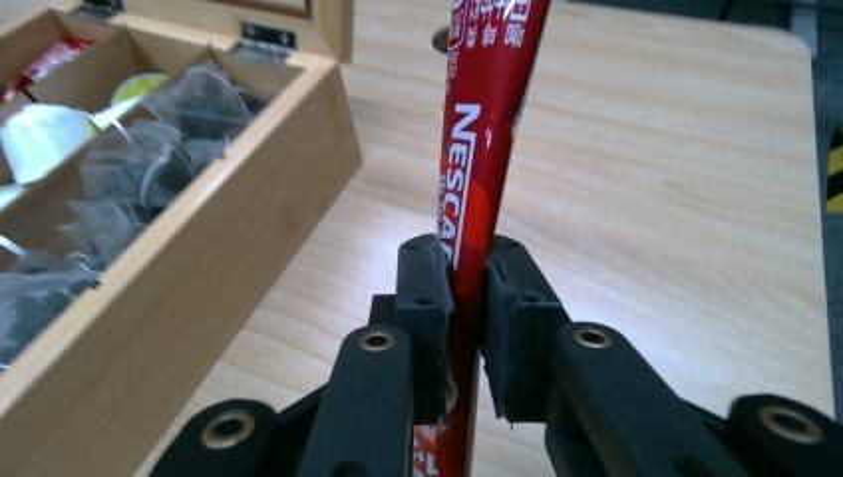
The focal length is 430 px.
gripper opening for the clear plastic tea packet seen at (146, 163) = 47mm
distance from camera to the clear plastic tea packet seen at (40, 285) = 168mm
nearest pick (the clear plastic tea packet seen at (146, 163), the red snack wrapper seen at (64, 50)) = the clear plastic tea packet
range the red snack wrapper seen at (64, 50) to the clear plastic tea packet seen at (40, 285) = 205mm
